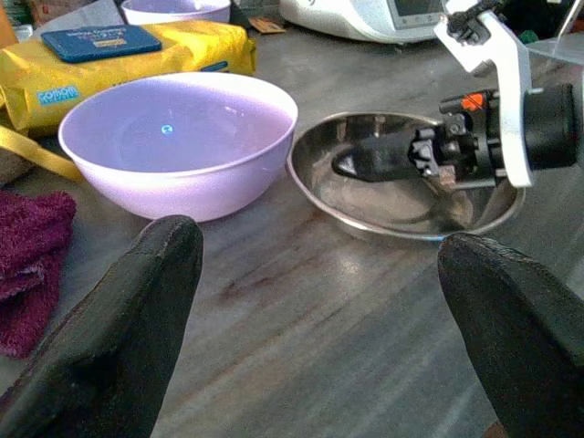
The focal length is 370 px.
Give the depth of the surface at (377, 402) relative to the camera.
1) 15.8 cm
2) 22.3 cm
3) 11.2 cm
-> 1)
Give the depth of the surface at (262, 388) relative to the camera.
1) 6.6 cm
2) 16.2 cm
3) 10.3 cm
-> 2)
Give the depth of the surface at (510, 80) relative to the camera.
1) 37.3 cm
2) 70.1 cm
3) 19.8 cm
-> 3)
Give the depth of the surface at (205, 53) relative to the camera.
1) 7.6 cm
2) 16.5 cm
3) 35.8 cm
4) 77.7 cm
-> 3)
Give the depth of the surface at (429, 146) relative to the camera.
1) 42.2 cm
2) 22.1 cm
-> 2)
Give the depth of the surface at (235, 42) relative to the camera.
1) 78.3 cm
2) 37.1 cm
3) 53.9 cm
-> 2)
